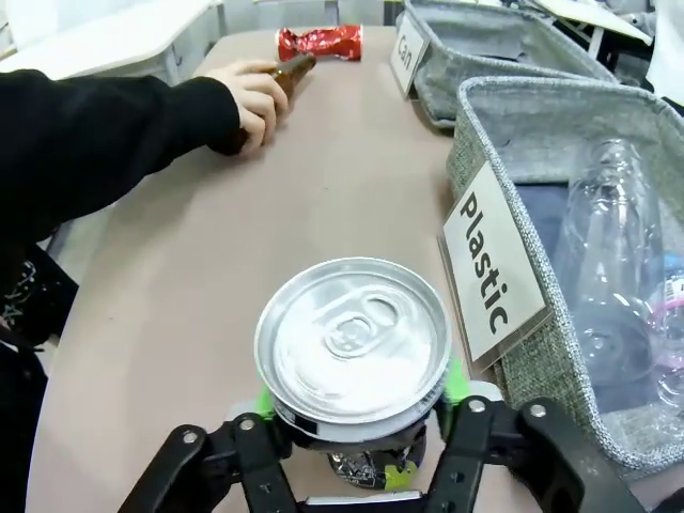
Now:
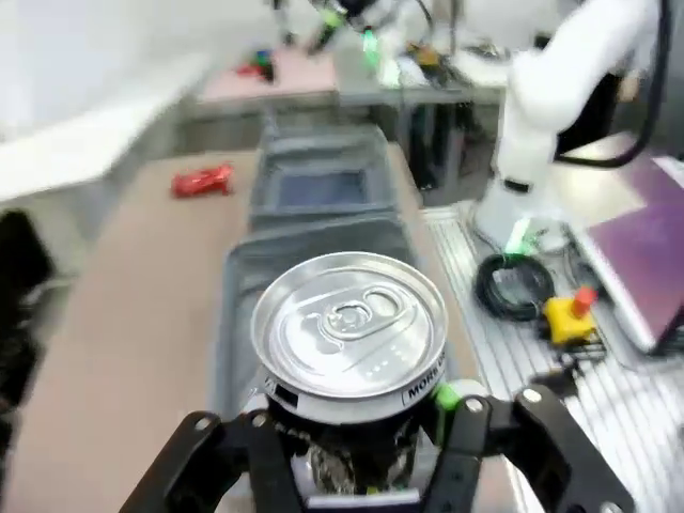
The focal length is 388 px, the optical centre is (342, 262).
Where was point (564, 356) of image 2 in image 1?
out of view
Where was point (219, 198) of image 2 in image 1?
[348, 65]
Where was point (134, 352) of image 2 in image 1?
[267, 252]
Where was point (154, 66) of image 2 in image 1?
out of view
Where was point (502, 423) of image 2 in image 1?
on the gripper
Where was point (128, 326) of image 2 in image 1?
[247, 212]
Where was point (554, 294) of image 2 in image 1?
out of view
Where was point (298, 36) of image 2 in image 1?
out of view
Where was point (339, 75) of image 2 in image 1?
out of view
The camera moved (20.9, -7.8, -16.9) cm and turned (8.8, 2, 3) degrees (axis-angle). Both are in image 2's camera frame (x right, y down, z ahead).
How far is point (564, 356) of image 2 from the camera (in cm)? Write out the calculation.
In image 1: out of view, so can't triangulate
Estimated depth ~ 57.5 cm
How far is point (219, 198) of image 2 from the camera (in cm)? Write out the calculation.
In image 1: (348, 65)
Lens distortion: too large to triangulate
Estimated depth ~ 70.9 cm
